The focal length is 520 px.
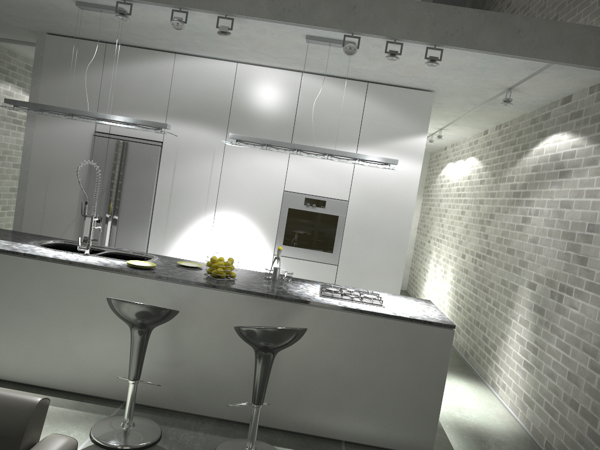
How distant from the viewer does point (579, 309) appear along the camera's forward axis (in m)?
3.97

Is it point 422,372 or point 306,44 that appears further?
point 306,44

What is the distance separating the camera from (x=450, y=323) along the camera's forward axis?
12.1 feet

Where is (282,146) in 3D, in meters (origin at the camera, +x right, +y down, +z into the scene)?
(-0.15, -0.65, 4.29)

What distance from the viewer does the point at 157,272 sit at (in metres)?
3.83

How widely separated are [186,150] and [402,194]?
2361mm

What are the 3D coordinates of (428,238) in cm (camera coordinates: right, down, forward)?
(244, 25, 986)

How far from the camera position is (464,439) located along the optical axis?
4123 millimetres

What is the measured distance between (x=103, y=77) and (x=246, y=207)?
208 cm

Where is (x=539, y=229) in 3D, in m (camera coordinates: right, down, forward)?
(2.27, 0.05, 4.92)

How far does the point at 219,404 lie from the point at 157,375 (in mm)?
494

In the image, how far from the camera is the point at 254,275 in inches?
172

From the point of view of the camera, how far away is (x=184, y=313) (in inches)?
147

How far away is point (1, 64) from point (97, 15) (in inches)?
96.9

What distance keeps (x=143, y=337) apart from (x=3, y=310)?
4.24 feet

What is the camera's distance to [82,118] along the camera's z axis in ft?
14.7

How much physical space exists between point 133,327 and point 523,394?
3503 millimetres

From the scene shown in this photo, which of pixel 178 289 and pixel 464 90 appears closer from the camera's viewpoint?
pixel 178 289

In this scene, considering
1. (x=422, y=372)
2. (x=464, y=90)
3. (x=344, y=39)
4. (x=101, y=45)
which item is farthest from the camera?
(x=101, y=45)

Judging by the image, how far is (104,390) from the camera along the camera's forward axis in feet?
12.5

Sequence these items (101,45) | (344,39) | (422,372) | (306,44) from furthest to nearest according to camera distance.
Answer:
1. (101,45)
2. (306,44)
3. (344,39)
4. (422,372)

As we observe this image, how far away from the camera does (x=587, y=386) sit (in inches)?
145

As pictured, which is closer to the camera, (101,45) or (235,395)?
(235,395)
